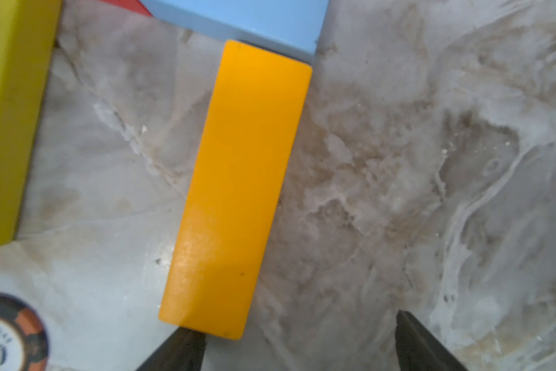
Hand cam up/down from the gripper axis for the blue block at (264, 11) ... up
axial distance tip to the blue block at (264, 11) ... 3 cm
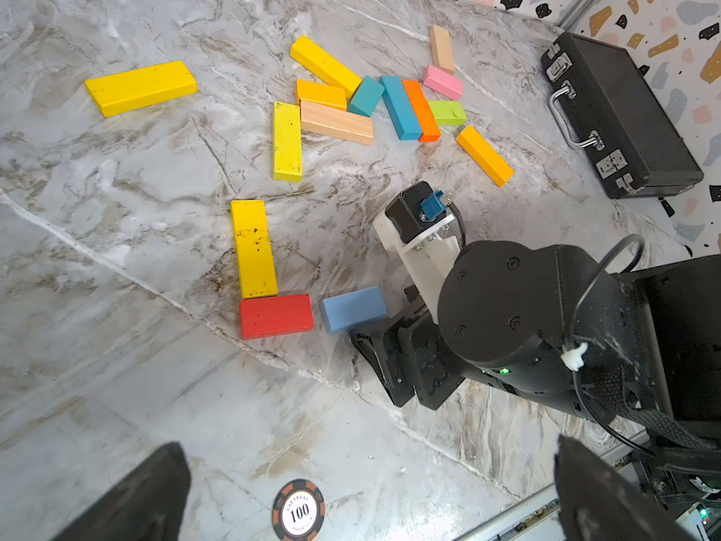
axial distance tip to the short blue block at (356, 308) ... 22 cm
